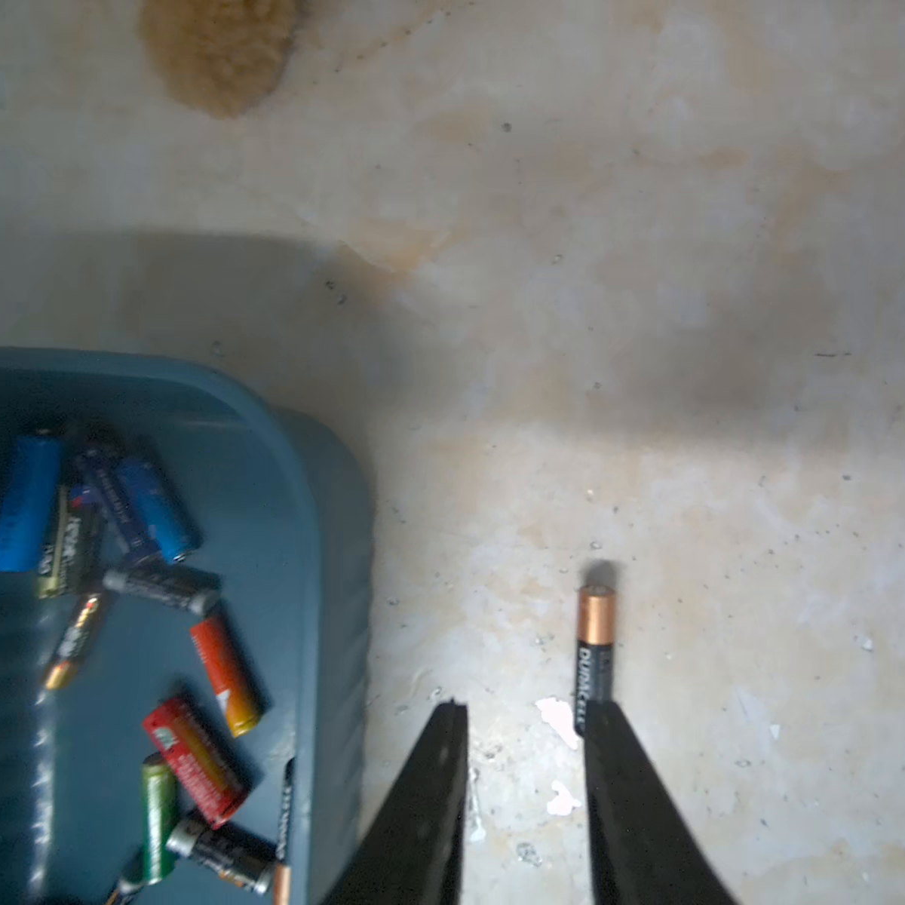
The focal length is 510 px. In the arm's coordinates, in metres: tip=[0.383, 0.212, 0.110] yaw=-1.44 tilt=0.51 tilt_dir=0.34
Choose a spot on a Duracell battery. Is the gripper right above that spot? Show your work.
Duracell battery: pixel (596, 598)
Where the gripper would land: (544, 600)
Gap right in the picture ~ 0.018 m
Gap up in the picture ~ 0.005 m
Picture right, in the arm's axes = (cos(yaw), sin(yaw)) = (cos(-1.44), sin(-1.44)) = (0.130, -0.991)
Picture up, in the arm's axes = (-sin(yaw), cos(yaw)) = (0.991, 0.130)
Move = gap right * picture right + gap up * picture up = 0.018 * (0.130, -0.991) + 0.005 * (0.991, 0.130) = (0.007, -0.017) m
Target = tip + move = (0.383, 0.212) + (0.007, -0.017) = (0.390, 0.195) m
Length of the move = sqrt(0.007**2 + (-0.017)**2) = 0.018 m
Lined up (within 0.02 m)? 0.018 < 0.02, so yes
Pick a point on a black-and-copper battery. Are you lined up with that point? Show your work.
Black-and-copper battery: pixel (83, 627)
Where the gripper would land: (544, 600)
Gap right in the picture ~ -0.183 m
Gap up in the picture ~ -0.013 m
Picture right, in the arm's axes = (cos(yaw), sin(yaw)) = (cos(-1.44), sin(-1.44)) = (0.130, -0.991)
Picture up, in the arm's axes = (-sin(yaw), cos(yaw)) = (0.991, 0.130)
Move = gap right * picture right + gap up * picture up = -0.183 * (0.130, -0.991) + (-0.013) * (0.991, 0.130) = (-0.037, 0.180) m
Target = tip + move = (0.383, 0.212) + (-0.037, 0.180) = (0.346, 0.392) m
Length of the move = sqrt((-0.037)**2 + 0.180**2) = 0.184 m
Lined up (within 0.02 m)? 0.184 >= 0.02, so no
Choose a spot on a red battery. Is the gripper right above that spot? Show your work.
Red battery: pixel (204, 771)
Where the gripper would land: (544, 600)
Gap right in the picture ~ -0.129 m
Gap up in the picture ~ -0.062 m
Picture right, in the arm's axes = (cos(yaw), sin(yaw)) = (cos(-1.44), sin(-1.44)) = (0.130, -0.991)
Picture up, in the arm's axes = (-sin(yaw), cos(yaw)) = (0.991, 0.130)
Move = gap right * picture right + gap up * picture up = -0.129 * (0.130, -0.991) + (-0.062) * (0.991, 0.130) = (-0.078, 0.120) m
Target = tip + move = (0.383, 0.212) + (-0.078, 0.120) = (0.305, 0.332) m
Length of the move = sqrt((-0.078)**2 + 0.120**2) = 0.143 m
Lined up (within 0.02 m)? 0.143 >= 0.02, so no
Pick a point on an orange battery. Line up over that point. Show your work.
Orange battery: pixel (209, 633)
Where the gripper would land: (544, 600)
Gap right in the picture ~ -0.129 m
Gap up in the picture ~ -0.013 m
Picture right, in the arm's axes = (cos(yaw), sin(yaw)) = (cos(-1.44), sin(-1.44)) = (0.130, -0.991)
Picture up, in the arm's axes = (-sin(yaw), cos(yaw)) = (0.991, 0.130)
Move = gap right * picture right + gap up * picture up = -0.129 * (0.130, -0.991) + (-0.013) * (0.991, 0.130) = (-0.030, 0.126) m
Target = tip + move = (0.383, 0.212) + (-0.030, 0.126) = (0.353, 0.338) m
Length of the move = sqrt((-0.030)**2 + 0.126**2) = 0.130 m
Lined up before the move (within 0.02 m)? 0.130 >= 0.02, so no
